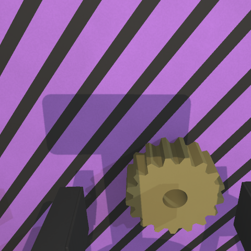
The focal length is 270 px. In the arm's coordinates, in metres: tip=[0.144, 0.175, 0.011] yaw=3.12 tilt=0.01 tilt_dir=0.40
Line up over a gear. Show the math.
Gear: at (171, 175)
Spot straight below the gripper: (157, 171)
Offset right in the picture ≈ 0.007 m
Offset up in the picture ≈ -0.003 m
Picture right, in the arm's axes = (cos(yaw), sin(yaw)) = (cos(3.12), sin(3.12)) = (-1.000, 0.022)
Picture up, in the arm's axes = (-sin(yaw), cos(yaw)) = (-0.022, -1.000)
Move = offset right × picture right + offset up × picture up = 0.007 × (-1.000, 0.022) + (-0.003) × (-0.022, -1.000) = (-0.007, 0.003) m
Goal = tip + move = (0.144, 0.175) + (-0.007, 0.003) = (0.137, 0.178) m
Length of the move = √((-0.007)² + 0.003²) = 0.008 m
Lined up already (within 0.02 m)? 0.008 < 0.02, so yes
